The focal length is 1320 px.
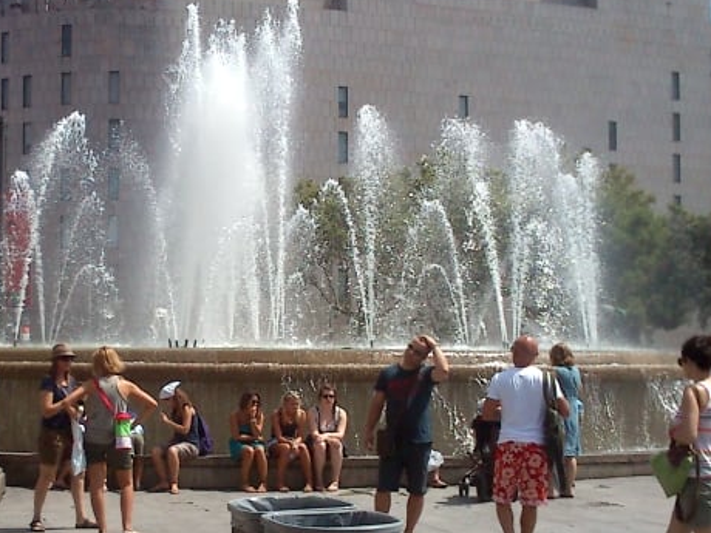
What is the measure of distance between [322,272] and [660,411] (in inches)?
1497

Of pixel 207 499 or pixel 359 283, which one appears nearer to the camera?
pixel 207 499

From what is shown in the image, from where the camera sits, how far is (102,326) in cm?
5978

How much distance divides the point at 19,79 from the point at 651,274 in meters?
32.2

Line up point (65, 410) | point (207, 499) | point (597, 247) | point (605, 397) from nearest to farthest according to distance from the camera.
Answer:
point (65, 410), point (207, 499), point (605, 397), point (597, 247)

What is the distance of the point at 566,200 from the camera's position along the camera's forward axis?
175 feet

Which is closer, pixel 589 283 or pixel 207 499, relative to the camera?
pixel 207 499

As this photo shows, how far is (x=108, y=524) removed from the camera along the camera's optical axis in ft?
37.2

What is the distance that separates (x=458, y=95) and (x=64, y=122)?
20.6 m

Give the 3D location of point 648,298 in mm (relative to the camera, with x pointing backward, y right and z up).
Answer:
(-59700, 13335, -1478)

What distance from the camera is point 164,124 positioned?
63567 millimetres

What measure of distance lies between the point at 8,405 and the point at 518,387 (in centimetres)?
731

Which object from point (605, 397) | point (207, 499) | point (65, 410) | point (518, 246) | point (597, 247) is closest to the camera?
point (65, 410)

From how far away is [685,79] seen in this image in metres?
77.6

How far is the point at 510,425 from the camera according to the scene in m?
9.03

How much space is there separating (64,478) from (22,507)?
3.50 feet

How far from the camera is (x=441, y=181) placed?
48967mm

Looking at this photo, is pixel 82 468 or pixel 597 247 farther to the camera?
pixel 597 247

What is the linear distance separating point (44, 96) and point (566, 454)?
182 feet

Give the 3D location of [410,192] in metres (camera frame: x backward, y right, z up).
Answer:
(-48.91, 2.04, 2.75)

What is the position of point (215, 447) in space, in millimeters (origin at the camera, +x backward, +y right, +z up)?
(-14442, -1523, -1972)

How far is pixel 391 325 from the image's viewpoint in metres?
47.8

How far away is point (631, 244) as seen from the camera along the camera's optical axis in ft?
191
